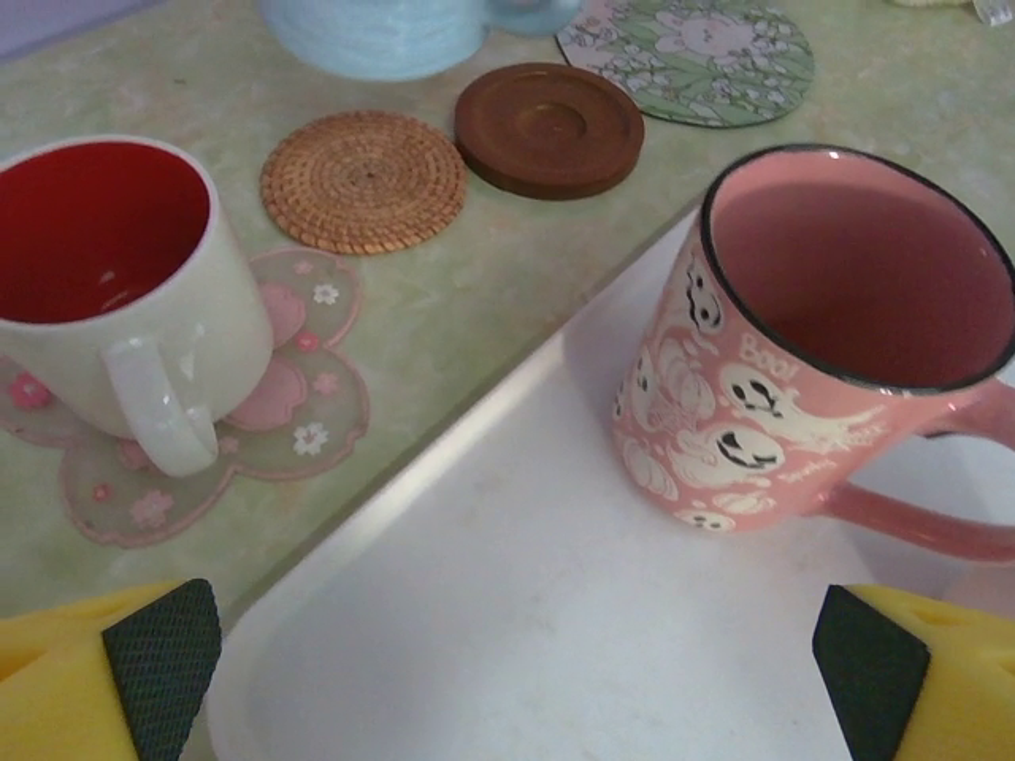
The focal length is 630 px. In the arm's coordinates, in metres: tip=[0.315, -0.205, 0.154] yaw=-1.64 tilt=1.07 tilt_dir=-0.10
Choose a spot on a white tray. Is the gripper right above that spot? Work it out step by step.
White tray: pixel (505, 609)
Where the gripper would land: (490, 681)
Gap right in the picture ~ 0.004 m
Gap up in the picture ~ 0.023 m
Picture right, in the arm's axes = (cos(yaw), sin(yaw)) = (cos(-1.64), sin(-1.64)) = (-0.069, -0.998)
Picture up, in the arm's axes = (-sin(yaw), cos(yaw)) = (0.998, -0.069)
Move = gap right * picture right + gap up * picture up = 0.004 * (-0.069, -0.998) + 0.023 * (0.998, -0.069) = (0.023, -0.006) m
New position = tip + move = (0.315, -0.205) + (0.023, -0.006) = (0.338, -0.211) m
Length of the move = sqrt(0.023**2 + (-0.006)**2) = 0.024 m
Lined up (within 0.02 m)? 0.024 >= 0.02, so no
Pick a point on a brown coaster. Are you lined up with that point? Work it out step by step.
Brown coaster: pixel (360, 181)
Where the gripper would land: (490, 681)
Gap right in the picture ~ -0.076 m
Gap up in the picture ~ 0.234 m
Picture right, in the arm's axes = (cos(yaw), sin(yaw)) = (cos(-1.64), sin(-1.64)) = (-0.069, -0.998)
Picture up, in the arm's axes = (-sin(yaw), cos(yaw)) = (0.998, -0.069)
Move = gap right * picture right + gap up * picture up = -0.076 * (-0.069, -0.998) + 0.234 * (0.998, -0.069) = (0.239, 0.060) m
New position = tip + move = (0.315, -0.205) + (0.239, 0.060) = (0.554, -0.145) m
Length of the move = sqrt(0.239**2 + 0.060**2) = 0.246 m
Lined up (within 0.02 m)? 0.246 >= 0.02, so no
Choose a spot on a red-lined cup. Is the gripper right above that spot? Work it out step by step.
Red-lined cup: pixel (132, 308)
Where the gripper would land: (490, 681)
Gap right in the picture ~ -0.111 m
Gap up in the picture ~ 0.087 m
Picture right, in the arm's axes = (cos(yaw), sin(yaw)) = (cos(-1.64), sin(-1.64)) = (-0.069, -0.998)
Picture up, in the arm's axes = (-sin(yaw), cos(yaw)) = (0.998, -0.069)
Move = gap right * picture right + gap up * picture up = -0.111 * (-0.069, -0.998) + 0.087 * (0.998, -0.069) = (0.094, 0.105) m
New position = tip + move = (0.315, -0.205) + (0.094, 0.105) = (0.409, -0.100) m
Length of the move = sqrt(0.094**2 + 0.105**2) = 0.141 m
Lined up (within 0.02 m)? 0.141 >= 0.02, so no
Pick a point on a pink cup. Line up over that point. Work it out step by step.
Pink cup: pixel (833, 321)
Where the gripper would land: (490, 681)
Gap right in the picture ~ 0.118 m
Gap up in the picture ~ 0.112 m
Picture right, in the arm's axes = (cos(yaw), sin(yaw)) = (cos(-1.64), sin(-1.64)) = (-0.069, -0.998)
Picture up, in the arm's axes = (-sin(yaw), cos(yaw)) = (0.998, -0.069)
Move = gap right * picture right + gap up * picture up = 0.118 * (-0.069, -0.998) + 0.112 * (0.998, -0.069) = (0.104, -0.125) m
New position = tip + move = (0.315, -0.205) + (0.104, -0.125) = (0.419, -0.330) m
Length of the move = sqrt(0.104**2 + (-0.125)**2) = 0.163 m
Lined up before the move (within 0.02 m)? 0.163 >= 0.02, so no
